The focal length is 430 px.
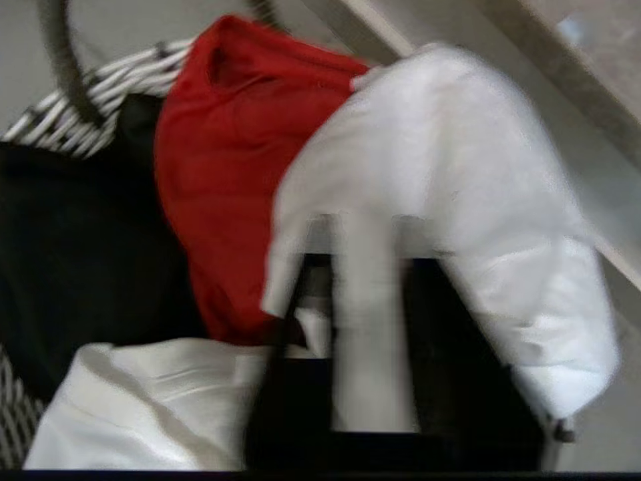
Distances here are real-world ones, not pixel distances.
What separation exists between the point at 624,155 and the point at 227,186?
343 millimetres

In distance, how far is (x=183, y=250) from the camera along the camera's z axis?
0.245 meters

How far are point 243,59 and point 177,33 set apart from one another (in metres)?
0.396

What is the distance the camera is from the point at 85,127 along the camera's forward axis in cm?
26.5

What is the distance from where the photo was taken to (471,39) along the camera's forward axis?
422mm

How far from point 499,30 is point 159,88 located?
29.0cm

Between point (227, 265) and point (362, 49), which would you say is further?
point (362, 49)

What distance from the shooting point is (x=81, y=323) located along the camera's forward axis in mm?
232

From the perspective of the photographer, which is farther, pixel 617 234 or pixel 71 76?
pixel 617 234

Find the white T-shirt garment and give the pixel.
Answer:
(447, 201)

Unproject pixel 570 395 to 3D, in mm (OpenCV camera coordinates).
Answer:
(132, 81, 224)

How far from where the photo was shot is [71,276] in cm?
23.3

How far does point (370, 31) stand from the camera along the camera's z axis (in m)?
0.549

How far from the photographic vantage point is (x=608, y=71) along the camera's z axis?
13.05 inches

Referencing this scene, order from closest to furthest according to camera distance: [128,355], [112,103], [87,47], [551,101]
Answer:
1. [128,355]
2. [112,103]
3. [551,101]
4. [87,47]

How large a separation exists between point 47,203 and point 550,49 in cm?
37.5

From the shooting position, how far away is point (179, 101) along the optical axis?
250 mm

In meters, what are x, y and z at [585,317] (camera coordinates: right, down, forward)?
(0.134, 0.039, 0.215)
